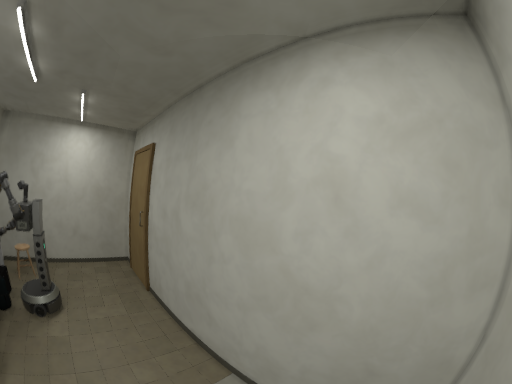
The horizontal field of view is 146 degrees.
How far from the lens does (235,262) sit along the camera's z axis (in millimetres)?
1259

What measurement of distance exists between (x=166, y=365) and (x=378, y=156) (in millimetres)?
2113

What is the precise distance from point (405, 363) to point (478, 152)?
3.219 ft

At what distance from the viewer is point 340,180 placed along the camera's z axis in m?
0.856

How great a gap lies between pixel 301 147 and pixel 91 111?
3.108 metres

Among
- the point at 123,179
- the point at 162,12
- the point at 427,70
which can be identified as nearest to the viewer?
the point at 427,70

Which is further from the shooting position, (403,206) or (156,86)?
(156,86)

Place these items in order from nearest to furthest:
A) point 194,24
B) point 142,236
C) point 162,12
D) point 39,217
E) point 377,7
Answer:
point 377,7, point 162,12, point 194,24, point 39,217, point 142,236

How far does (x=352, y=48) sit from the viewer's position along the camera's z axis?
80.3cm

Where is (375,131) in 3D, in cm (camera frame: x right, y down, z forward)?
(52.8, -26.7, 75.0)

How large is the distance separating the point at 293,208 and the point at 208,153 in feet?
2.858

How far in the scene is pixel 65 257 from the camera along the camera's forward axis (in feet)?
7.530

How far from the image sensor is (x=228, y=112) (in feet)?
4.668

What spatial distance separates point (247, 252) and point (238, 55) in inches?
55.18

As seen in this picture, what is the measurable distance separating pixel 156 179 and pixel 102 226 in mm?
1893

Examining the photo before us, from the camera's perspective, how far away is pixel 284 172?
1062 millimetres

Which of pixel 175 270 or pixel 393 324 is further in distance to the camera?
pixel 175 270

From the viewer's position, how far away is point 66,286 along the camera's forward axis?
66.03 inches

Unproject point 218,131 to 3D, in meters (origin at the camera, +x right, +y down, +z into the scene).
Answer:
(-0.289, -0.466, 1.482)

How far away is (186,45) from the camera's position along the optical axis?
112.2 cm

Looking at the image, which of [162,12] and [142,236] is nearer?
[162,12]

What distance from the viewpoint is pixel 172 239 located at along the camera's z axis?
187.9 cm

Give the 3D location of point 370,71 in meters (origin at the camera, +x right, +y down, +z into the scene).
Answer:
(0.563, -0.593, 0.750)
